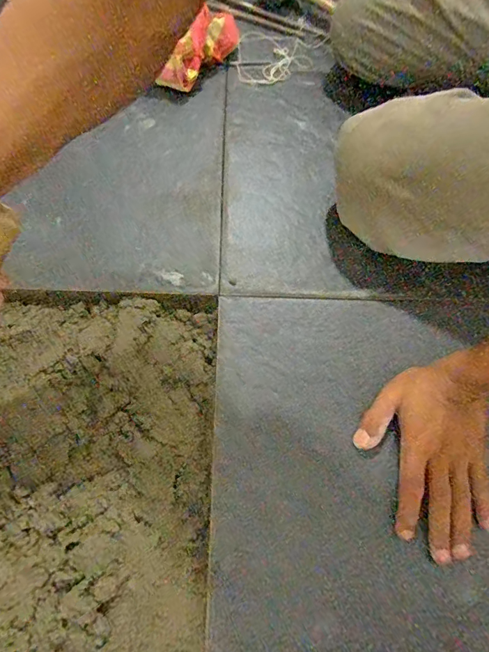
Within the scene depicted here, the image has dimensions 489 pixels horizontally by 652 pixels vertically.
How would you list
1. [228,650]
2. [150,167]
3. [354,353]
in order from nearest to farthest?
[228,650], [354,353], [150,167]

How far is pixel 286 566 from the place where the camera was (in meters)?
0.393

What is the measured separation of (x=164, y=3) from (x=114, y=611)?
0.493 metres

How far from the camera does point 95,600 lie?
0.372 metres

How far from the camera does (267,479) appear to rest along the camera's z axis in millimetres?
428

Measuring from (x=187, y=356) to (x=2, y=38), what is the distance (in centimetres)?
31.1

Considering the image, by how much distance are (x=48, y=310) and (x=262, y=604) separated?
1.286 ft

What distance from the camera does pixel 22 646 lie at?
0.357 metres

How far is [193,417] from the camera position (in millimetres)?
444

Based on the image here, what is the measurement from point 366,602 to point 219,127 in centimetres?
60.1

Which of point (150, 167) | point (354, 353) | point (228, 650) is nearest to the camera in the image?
point (228, 650)

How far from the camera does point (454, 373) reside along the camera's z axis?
0.424 m

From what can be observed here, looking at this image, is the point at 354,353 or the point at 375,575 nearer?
the point at 375,575

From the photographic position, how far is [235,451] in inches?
17.12

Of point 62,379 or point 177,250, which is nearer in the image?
point 62,379

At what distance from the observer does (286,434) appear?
1.455 feet

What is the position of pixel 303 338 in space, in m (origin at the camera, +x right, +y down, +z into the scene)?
(0.069, 0.014, 0.476)

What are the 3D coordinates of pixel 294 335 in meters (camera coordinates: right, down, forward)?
(0.058, 0.011, 0.477)

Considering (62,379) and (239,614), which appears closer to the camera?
(239,614)

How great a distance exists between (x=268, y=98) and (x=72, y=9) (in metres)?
0.416

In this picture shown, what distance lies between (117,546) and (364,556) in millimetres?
239

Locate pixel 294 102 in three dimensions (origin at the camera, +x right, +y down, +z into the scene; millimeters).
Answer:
(76, -339, 618)

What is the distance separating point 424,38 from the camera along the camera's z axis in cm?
51.8
